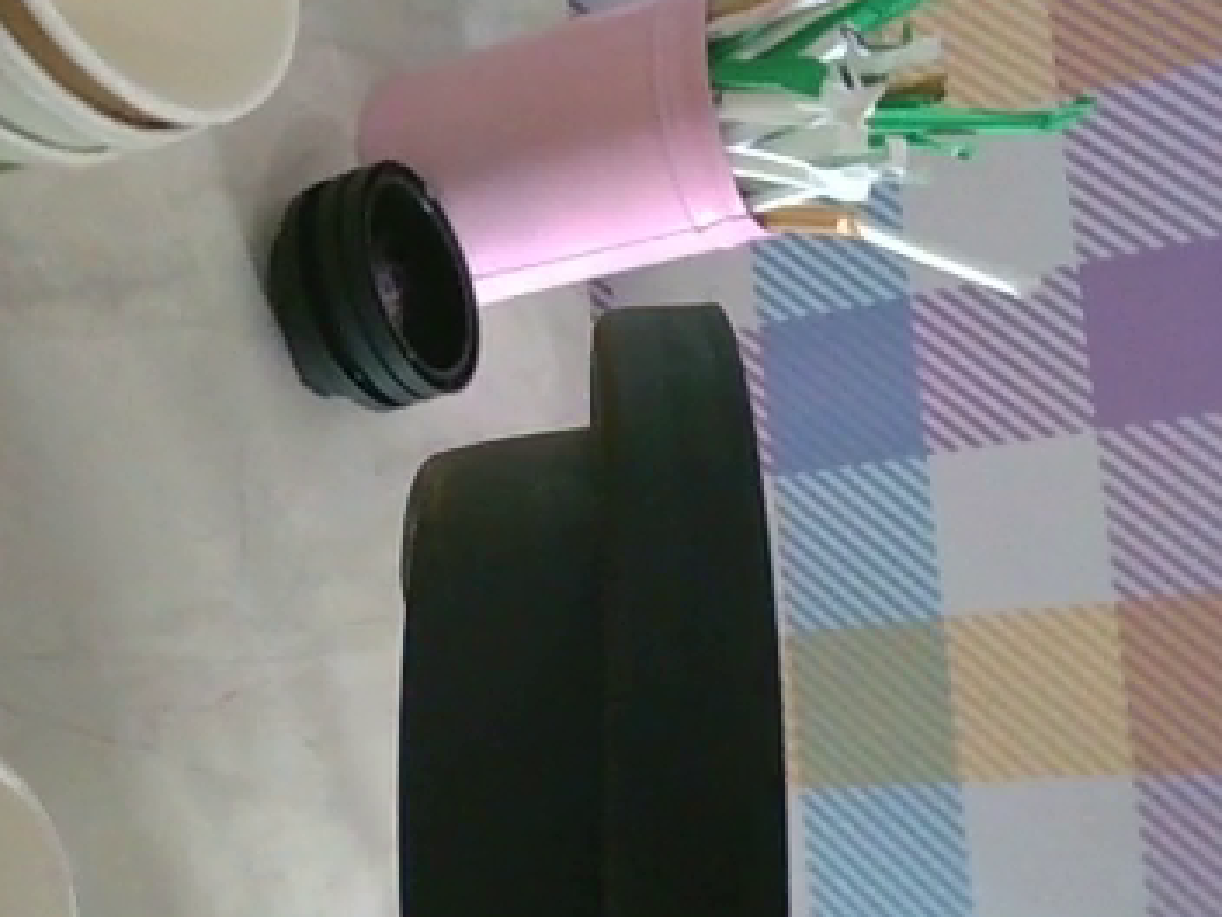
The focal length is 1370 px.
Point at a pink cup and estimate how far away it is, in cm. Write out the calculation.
Pixel: (567, 147)
Endpoints: (526, 40), (582, 280)
Size in the image = sqrt((582 - 526)**2 + (280 - 40)**2) = 246 px
Actual size ~ 9.7 cm
Distance from the camera = focal length * actual size / size in the image = 1370 * 9.7 / 246 = 54.0 cm
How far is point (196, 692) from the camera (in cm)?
45.1
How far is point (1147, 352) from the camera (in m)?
0.69
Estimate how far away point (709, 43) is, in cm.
50.9
